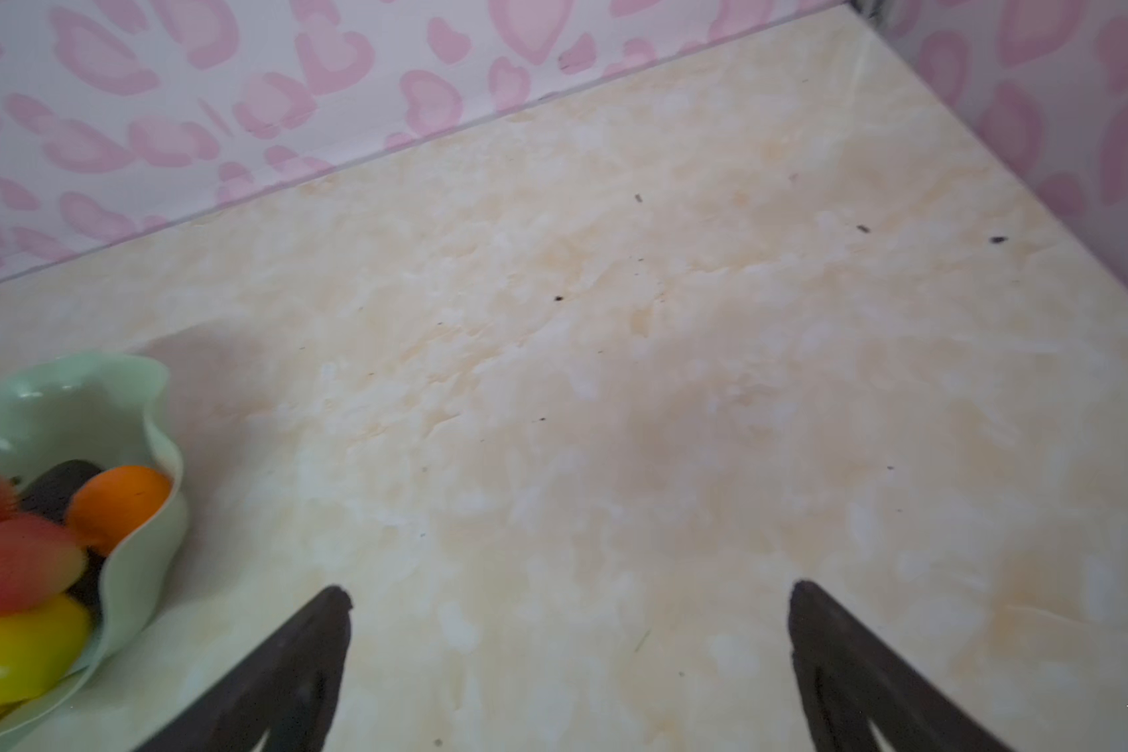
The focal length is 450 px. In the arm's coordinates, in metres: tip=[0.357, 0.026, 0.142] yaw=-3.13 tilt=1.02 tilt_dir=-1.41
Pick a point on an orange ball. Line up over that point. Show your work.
Orange ball: pixel (120, 499)
Going straight down, the gripper lands at: (628, 624)
Offset right in the image ≈ -0.263 m
Offset up in the image ≈ 0.058 m
Image right, in the arm's axes = (cos(yaw), sin(yaw)) = (cos(-3.13), sin(-3.13)) = (-1.000, -0.012)
Image up, in the arm's axes = (-sin(yaw), cos(yaw)) = (0.012, -1.000)
Move = offset right * image right + offset up * image up = -0.263 * (-1.000, -0.012) + 0.058 * (0.012, -1.000) = (0.264, -0.055) m
New position = tip + move = (0.357, 0.026) + (0.264, -0.055) = (0.621, -0.029) m
Distance to move = sqrt(0.264^2 + (-0.055)^2) = 0.270 m
Lined up to begin with (within 0.02 m)? 0.270 >= 0.02, so no
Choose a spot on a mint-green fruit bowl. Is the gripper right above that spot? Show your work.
Mint-green fruit bowl: pixel (80, 408)
Going straight down, the gripper lands at: (628, 624)
Offset right in the image ≈ -0.343 m
Offset up in the image ≈ 0.119 m
Image right, in the arm's axes = (cos(yaw), sin(yaw)) = (cos(-3.13), sin(-3.13)) = (-1.000, -0.012)
Image up, in the arm's axes = (-sin(yaw), cos(yaw)) = (0.012, -1.000)
Move = offset right * image right + offset up * image up = -0.343 * (-1.000, -0.012) + 0.119 * (0.012, -1.000) = (0.344, -0.115) m
New position = tip + move = (0.357, 0.026) + (0.344, -0.115) = (0.701, -0.089) m
Distance to move = sqrt(0.344^2 + (-0.115)^2) = 0.363 m
Lined up (within 0.02 m)? 0.363 >= 0.02, so no
